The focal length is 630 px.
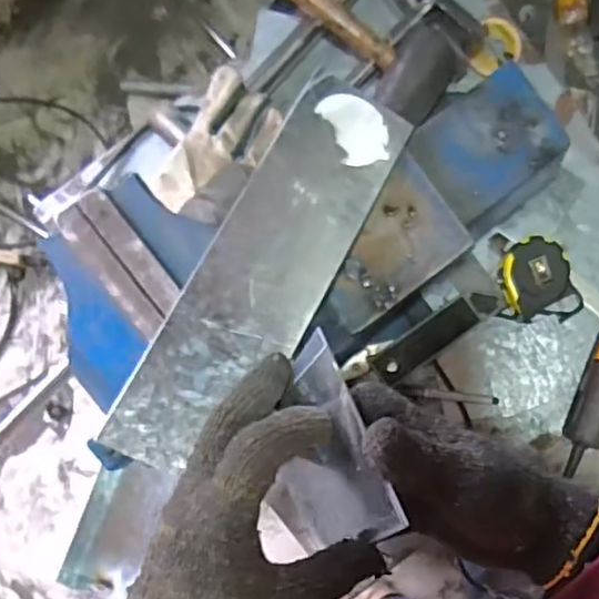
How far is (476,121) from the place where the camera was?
663mm

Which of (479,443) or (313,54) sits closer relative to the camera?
(479,443)

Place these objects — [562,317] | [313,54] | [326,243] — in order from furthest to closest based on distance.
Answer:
1. [313,54]
2. [562,317]
3. [326,243]

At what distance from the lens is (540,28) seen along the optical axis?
1387mm

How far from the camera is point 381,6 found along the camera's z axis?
2.884 ft

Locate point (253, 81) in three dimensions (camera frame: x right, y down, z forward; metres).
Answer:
(-0.036, -0.237, 0.867)

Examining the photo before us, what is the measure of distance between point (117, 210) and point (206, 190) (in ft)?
0.641

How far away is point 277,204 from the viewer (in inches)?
23.79

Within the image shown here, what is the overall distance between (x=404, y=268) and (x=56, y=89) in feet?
3.585

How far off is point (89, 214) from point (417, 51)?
1.337ft

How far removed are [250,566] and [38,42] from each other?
1423mm

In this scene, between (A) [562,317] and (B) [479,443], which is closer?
(B) [479,443]

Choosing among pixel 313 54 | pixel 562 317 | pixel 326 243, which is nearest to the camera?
pixel 326 243

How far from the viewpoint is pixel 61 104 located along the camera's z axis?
1.504 metres

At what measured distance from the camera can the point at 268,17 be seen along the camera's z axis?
2.918 feet

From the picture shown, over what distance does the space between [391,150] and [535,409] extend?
0.347 m

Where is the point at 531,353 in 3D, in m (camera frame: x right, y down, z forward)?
(0.290, 0.065, 0.757)

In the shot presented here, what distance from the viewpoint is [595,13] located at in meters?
1.351

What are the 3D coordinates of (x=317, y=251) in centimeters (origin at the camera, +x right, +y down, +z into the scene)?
(2.3, -3.5, 59.2)

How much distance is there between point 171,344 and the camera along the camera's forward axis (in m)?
0.562

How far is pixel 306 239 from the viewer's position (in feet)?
1.950

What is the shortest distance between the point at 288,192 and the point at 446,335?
27.5 centimetres
